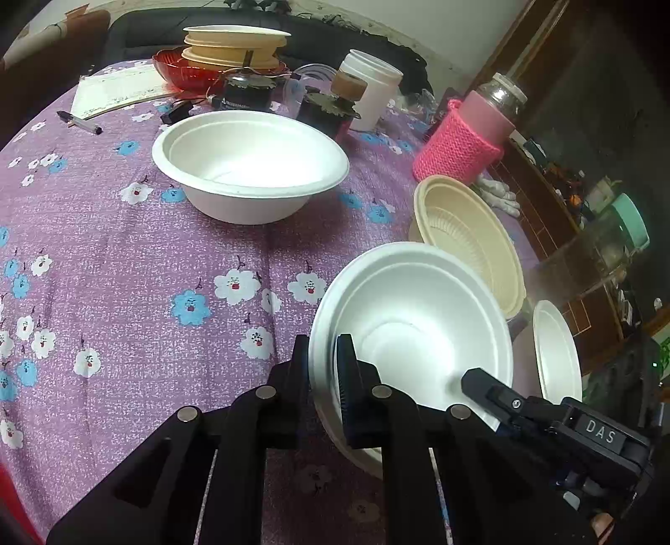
the white tub seen at column 373, row 92 distance from lens:
27 centimeters.
the pink knitted sleeve seen at column 465, row 143 distance from lens:
23 centimeters.
the white foam bowl seen at column 419, row 323 distance from lens:
17 centimeters.
the beige ribbed bowl seen at column 469, row 243 distance from lens:
26 centimeters.
the purple floral tablecloth seen at column 126, row 260 distance from lens:
13 centimeters.
the point at column 372, row 313 distance from lens:
16 centimeters.
depth gap the point at column 217, row 84 vs the point at column 220, row 151:
3 centimeters.
further back: the point at column 187, row 261 or the point at column 181, row 338:
The point at column 187, row 261.
